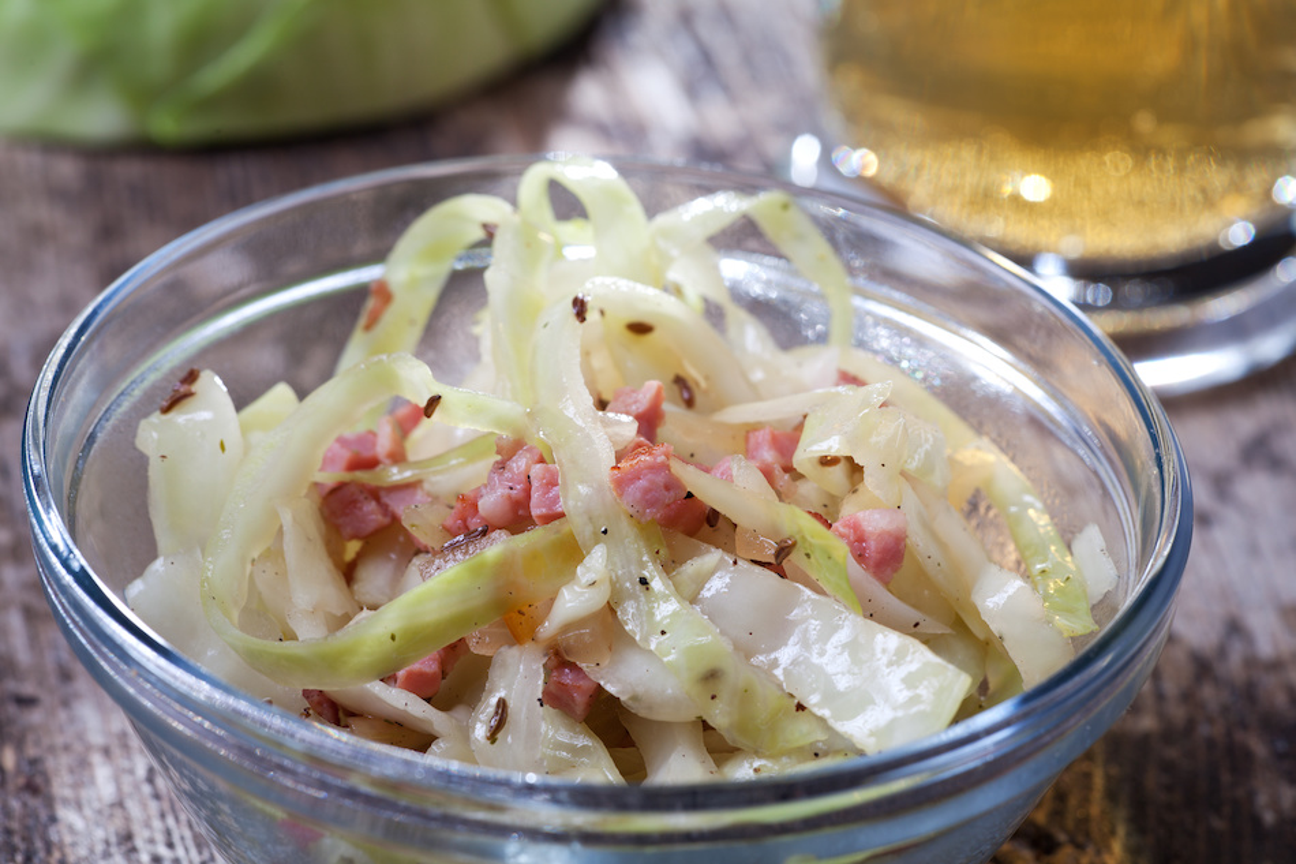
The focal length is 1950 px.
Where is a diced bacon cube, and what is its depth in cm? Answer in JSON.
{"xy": [656, 490], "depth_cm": 21.9}
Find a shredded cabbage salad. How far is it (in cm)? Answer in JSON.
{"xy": [605, 512], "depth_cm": 21.7}
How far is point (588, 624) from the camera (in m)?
0.214
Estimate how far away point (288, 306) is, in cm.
28.3
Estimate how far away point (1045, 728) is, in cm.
19.7
